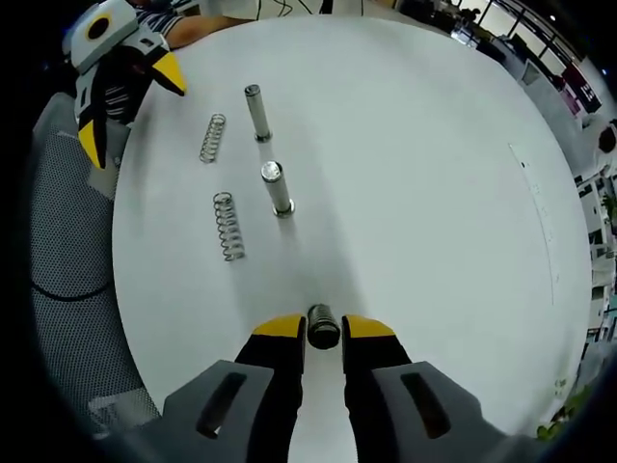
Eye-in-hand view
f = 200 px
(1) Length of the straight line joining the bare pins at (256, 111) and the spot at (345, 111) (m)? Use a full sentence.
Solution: distance from the bare pins at (256, 111) to the spot at (345, 111) is roughly 0.097 m
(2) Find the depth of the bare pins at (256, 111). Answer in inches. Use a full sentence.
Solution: The camera is separated from the bare pins at (256, 111) by 5.3 in.
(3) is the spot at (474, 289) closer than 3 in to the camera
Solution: No.
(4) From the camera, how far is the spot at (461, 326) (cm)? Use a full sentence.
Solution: The spot at (461, 326) lies at roughly 13.4 cm from the camera.
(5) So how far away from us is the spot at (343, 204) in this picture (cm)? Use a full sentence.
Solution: The spot at (343, 204) lies at roughly 15.8 cm from the camera.
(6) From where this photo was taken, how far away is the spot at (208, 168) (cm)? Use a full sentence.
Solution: Relative to the camera, the spot at (208, 168) sits at a depth of 16.3 cm.
